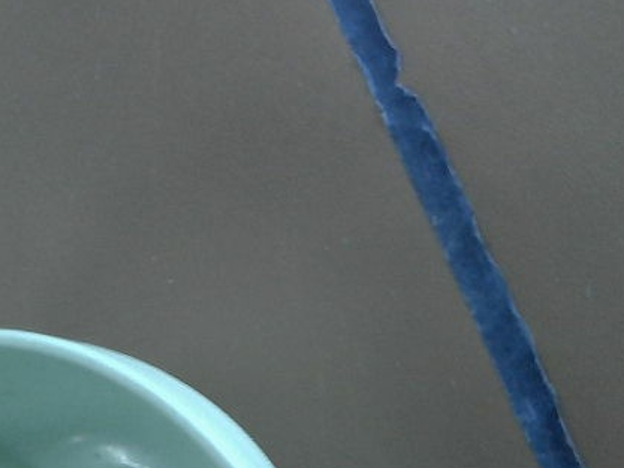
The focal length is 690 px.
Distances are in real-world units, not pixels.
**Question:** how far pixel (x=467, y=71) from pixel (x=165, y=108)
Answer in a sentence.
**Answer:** The distance of pixel (x=467, y=71) from pixel (x=165, y=108) is about 76 mm.

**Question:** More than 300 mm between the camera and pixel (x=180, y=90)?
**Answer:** Nope

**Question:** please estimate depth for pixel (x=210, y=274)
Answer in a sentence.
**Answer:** Looking through the camera, pixel (x=210, y=274) is about 176 mm away.

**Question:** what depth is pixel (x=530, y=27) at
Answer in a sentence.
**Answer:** The range from the camera to pixel (x=530, y=27) is 162 mm.

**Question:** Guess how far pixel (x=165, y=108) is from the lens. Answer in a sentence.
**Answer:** Seen from the camera, pixel (x=165, y=108) lies at a depth of 181 mm.

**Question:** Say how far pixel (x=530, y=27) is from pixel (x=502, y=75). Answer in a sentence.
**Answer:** A string stretched from pixel (x=530, y=27) to pixel (x=502, y=75) would measure 12 mm.

